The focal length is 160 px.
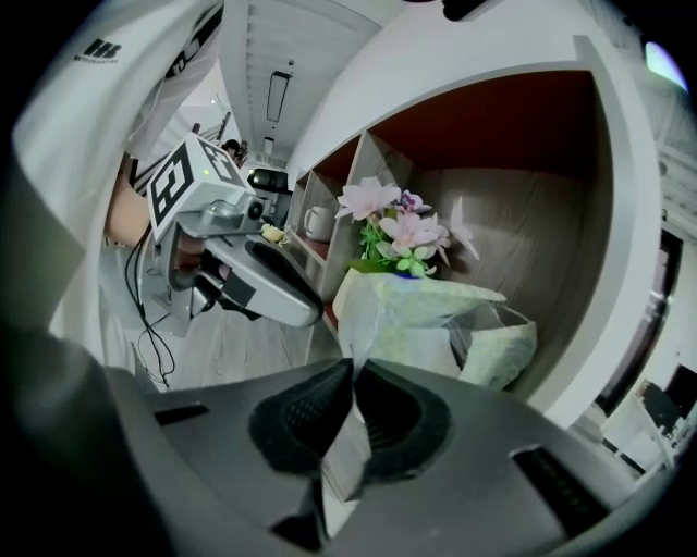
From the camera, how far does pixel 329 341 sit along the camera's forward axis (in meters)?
0.288

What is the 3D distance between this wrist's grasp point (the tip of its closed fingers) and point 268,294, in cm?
6.7

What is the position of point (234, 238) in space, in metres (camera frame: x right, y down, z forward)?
(-0.099, -0.033, 0.121)

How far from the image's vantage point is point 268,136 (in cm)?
309.6

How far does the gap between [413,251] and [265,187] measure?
148.7 centimetres

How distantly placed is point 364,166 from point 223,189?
17.6 centimetres

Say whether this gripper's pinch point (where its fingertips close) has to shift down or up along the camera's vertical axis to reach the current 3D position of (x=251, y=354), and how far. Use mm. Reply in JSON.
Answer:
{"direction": "down", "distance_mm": 164}

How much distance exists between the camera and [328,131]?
859 mm

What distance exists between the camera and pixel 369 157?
19.9 cm

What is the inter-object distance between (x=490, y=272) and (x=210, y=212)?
0.281 metres

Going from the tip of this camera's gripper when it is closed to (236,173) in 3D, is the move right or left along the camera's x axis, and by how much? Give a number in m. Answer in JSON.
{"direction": "left", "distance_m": 0.112}

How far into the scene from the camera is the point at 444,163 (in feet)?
0.656

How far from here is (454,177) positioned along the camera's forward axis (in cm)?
20.1

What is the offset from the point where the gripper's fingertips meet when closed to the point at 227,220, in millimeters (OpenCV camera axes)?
(-96, -100, 7)

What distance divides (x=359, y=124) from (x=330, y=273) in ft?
2.029

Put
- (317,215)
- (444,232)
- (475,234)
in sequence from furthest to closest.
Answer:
(317,215) > (475,234) > (444,232)

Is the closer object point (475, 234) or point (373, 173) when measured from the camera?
point (475, 234)

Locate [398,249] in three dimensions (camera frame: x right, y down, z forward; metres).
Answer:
(0.049, -0.029, 0.165)

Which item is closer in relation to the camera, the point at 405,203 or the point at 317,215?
the point at 405,203

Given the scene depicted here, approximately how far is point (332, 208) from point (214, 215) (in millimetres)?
439

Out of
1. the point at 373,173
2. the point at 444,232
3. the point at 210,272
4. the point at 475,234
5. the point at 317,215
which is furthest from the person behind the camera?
the point at 317,215

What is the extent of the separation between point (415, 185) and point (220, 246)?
291mm

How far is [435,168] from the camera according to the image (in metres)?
0.225

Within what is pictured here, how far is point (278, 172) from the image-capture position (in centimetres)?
119.8

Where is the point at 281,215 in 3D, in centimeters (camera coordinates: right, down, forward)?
(-57.7, -51.1, 126.2)

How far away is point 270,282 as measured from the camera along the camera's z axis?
111 mm

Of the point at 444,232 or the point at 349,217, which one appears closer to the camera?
the point at 444,232
